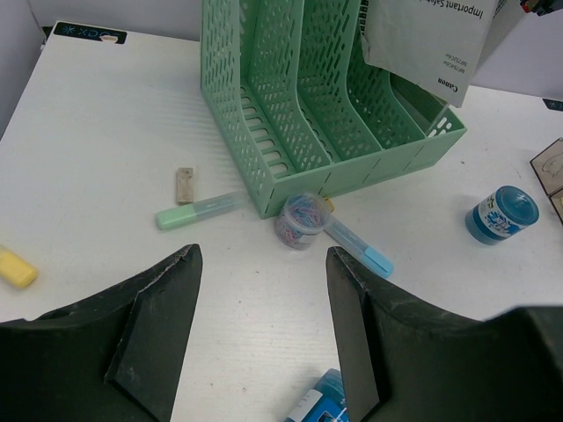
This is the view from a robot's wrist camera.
### what sideways move puts the gripper in line with the pale green marker near (177,217)? Round it. Spell it out.
Left twelve centimetres

### How far away along the pointing direction is the pale green marker near (177,217) from the gripper fingertips? Round it. Spell it out.
Nineteen centimetres

